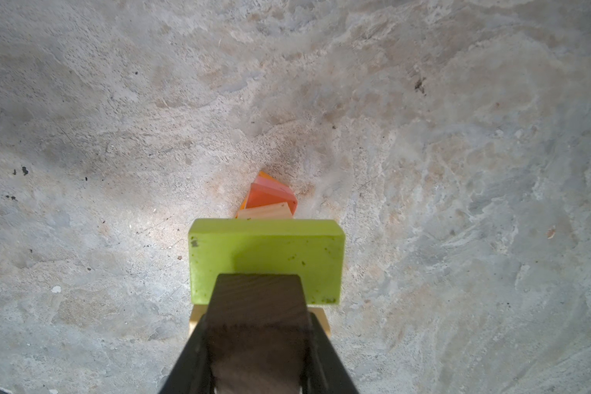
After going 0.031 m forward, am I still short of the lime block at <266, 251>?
no

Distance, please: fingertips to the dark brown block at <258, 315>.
about 2.0 cm

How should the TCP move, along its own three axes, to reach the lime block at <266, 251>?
right 0.4 cm, up 2.0 cm and forward 1.6 cm

